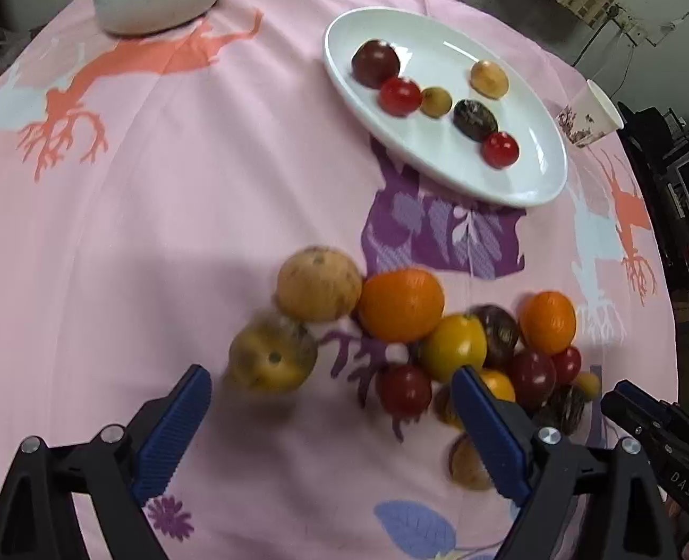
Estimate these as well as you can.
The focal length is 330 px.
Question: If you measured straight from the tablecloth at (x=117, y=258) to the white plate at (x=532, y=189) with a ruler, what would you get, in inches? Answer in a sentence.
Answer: I get 12.4 in.

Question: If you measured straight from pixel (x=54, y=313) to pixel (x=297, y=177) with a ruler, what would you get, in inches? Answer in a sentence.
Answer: I get 6.7 in.

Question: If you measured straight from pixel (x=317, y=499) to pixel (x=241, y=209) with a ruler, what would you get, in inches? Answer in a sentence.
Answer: I get 6.7 in.

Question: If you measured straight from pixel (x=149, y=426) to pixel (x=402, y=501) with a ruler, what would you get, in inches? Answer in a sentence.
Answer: I get 6.0 in.

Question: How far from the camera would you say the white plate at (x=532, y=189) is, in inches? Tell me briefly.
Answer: Roughly 9.7 in.

